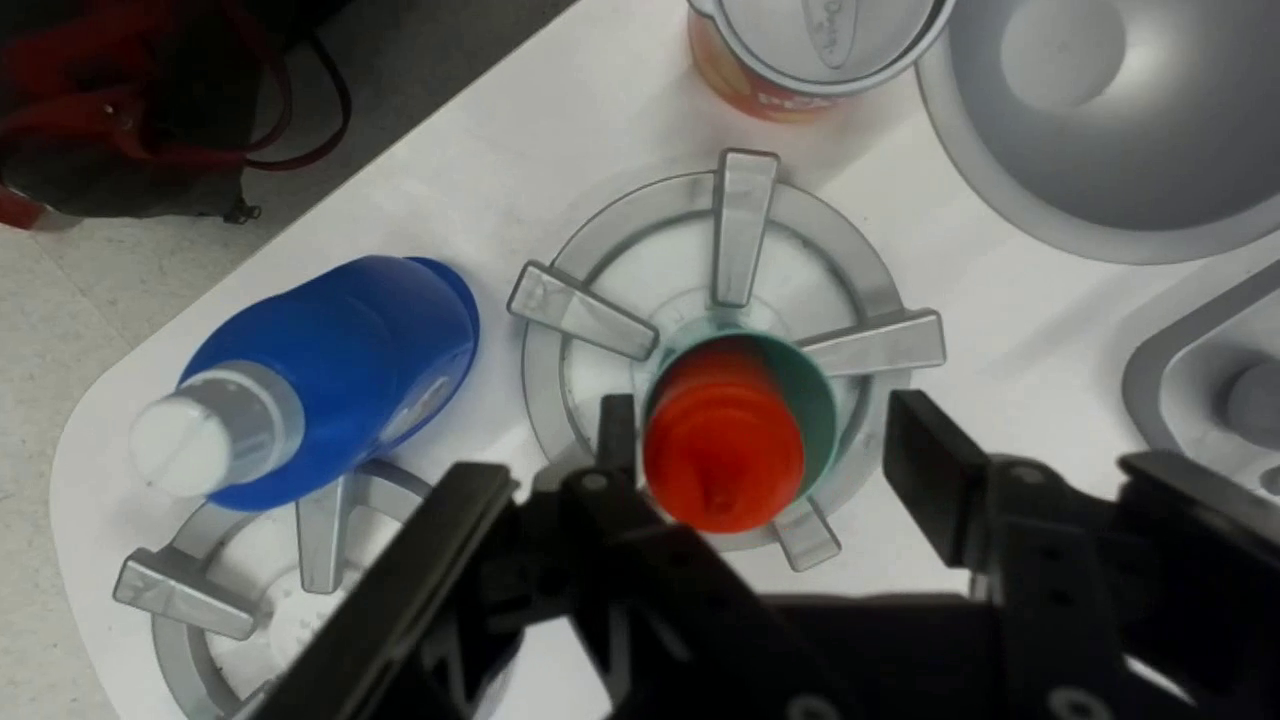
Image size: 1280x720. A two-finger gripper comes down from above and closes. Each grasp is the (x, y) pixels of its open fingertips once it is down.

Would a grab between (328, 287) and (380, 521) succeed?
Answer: No

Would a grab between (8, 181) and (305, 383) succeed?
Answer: No

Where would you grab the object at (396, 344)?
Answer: [[220, 264], [316, 555]]

